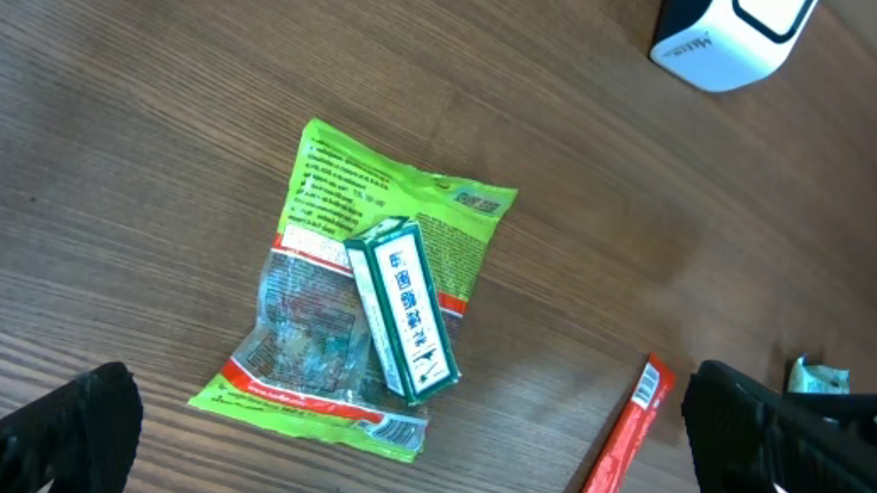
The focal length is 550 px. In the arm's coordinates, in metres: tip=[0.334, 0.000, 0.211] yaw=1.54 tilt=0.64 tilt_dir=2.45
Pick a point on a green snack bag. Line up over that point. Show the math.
Green snack bag: pixel (299, 385)
Where the gripper would land: (240, 269)
Error right in the image: about 0.027 m
Error up in the image: about -0.057 m
Image right, in the arm's axes = (cos(yaw), sin(yaw)) = (cos(1.54), sin(1.54)) = (0.031, 1.000)
Image up, in the arm's axes = (-sin(yaw), cos(yaw)) = (-1.000, 0.031)
Move = error right * image right + error up * image up = 0.027 * (0.031, 1.000) + (-0.057) * (-1.000, 0.031) = (0.058, 0.025) m
New position = tip + move = (0.334, 0.000) + (0.058, 0.025) = (0.392, 0.025) m
Length of the move = sqrt(0.058^2 + 0.025^2) = 0.063 m
Lined up before the move (within 0.02 m)? 0.063 >= 0.02, so no
